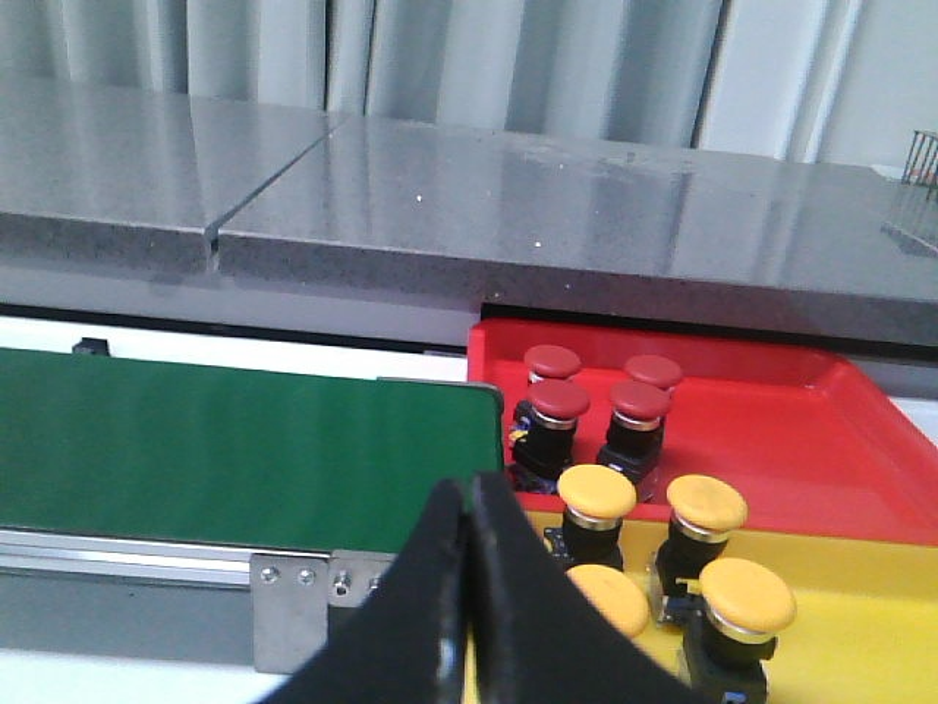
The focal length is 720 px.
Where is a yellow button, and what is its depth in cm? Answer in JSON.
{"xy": [613, 594], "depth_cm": 29.3}
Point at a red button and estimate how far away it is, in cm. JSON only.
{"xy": [559, 399], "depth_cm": 42.4}
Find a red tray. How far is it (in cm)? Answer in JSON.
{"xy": [783, 421], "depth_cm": 57.2}
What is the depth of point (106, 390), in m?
0.404
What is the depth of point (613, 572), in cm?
30.5
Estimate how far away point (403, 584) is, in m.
0.081
